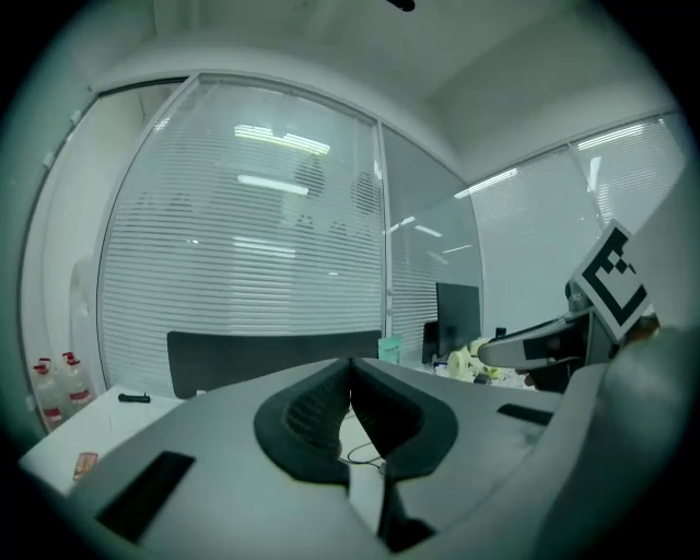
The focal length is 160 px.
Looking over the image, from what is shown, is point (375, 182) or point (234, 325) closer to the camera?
point (234, 325)

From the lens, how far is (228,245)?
539mm

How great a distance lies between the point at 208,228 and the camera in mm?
505

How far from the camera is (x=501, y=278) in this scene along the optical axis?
135.0 centimetres

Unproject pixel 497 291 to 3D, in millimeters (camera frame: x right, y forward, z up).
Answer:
(1516, 1378, -144)

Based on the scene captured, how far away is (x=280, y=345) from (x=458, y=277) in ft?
4.47

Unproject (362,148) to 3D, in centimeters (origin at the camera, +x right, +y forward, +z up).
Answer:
(8.0, 90.1, 82.9)

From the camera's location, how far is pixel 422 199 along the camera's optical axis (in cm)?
109.9

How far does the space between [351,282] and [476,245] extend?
61.50 inches

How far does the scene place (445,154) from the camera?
4.626ft

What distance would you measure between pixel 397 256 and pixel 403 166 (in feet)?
2.32

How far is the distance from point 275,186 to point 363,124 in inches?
34.59

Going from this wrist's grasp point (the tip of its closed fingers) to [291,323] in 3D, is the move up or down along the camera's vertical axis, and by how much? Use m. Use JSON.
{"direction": "down", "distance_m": 0.126}

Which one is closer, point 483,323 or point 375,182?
point 375,182

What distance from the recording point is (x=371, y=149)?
3.071 ft

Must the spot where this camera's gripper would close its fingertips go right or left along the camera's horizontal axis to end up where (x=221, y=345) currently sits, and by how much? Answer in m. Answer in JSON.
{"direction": "left", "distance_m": 0.435}

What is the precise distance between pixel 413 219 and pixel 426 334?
72.7cm

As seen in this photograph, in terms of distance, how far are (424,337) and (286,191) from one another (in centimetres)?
104.6

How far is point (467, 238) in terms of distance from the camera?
55.07 inches

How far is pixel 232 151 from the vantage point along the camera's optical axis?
550 mm

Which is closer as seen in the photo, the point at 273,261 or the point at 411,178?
the point at 273,261

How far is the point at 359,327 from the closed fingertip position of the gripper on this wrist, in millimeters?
670

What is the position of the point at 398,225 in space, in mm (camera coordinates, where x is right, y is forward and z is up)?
(290, 946, 310)

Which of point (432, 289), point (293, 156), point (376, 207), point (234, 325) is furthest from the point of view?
point (432, 289)

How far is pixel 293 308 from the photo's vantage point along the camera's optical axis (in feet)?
2.06

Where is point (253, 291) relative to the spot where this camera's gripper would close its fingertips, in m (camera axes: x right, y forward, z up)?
(-0.370, 0.457, 0.001)

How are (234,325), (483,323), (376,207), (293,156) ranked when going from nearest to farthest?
(234,325), (293,156), (376,207), (483,323)
